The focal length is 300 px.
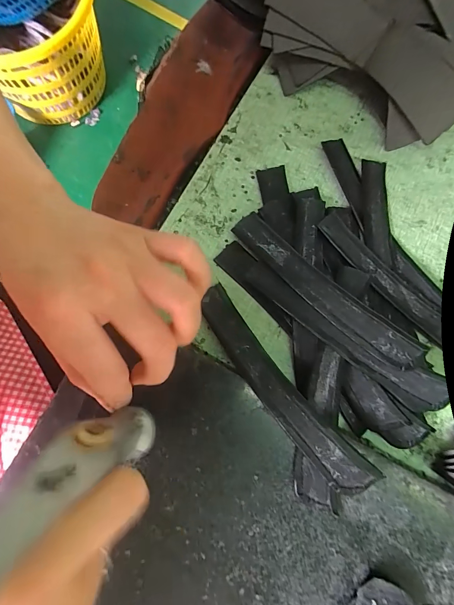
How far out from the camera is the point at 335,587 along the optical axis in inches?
7.20

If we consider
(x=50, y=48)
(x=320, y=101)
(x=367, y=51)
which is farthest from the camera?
(x=50, y=48)

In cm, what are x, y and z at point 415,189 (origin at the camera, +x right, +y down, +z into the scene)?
(15.5, -9.3, 25.0)

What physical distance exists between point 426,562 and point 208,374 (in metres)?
0.17

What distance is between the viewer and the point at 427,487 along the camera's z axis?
7.58 inches

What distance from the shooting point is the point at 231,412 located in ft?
0.65

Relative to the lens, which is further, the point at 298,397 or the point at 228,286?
the point at 228,286

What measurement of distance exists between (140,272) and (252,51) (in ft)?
0.79

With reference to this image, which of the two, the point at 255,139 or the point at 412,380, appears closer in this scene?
the point at 412,380

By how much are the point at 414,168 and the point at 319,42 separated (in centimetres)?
12.3

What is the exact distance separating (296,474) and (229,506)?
0.05 metres

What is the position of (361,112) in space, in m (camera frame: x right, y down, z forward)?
(0.115, -0.161, 0.259)

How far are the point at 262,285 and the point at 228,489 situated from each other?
134mm

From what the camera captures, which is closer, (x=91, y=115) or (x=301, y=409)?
(x=301, y=409)

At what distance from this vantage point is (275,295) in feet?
0.70

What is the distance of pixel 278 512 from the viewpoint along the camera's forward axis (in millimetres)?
190

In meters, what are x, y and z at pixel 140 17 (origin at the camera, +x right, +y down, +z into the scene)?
(-0.310, -1.026, 1.096)

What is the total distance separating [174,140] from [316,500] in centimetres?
29.3

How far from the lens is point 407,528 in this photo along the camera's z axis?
0.19 meters

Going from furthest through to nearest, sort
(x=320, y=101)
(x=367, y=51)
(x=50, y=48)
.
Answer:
(x=50, y=48), (x=320, y=101), (x=367, y=51)

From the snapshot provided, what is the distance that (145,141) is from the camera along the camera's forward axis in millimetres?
268

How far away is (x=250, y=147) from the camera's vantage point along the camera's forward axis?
25.2 centimetres

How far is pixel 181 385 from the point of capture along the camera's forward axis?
0.655 feet
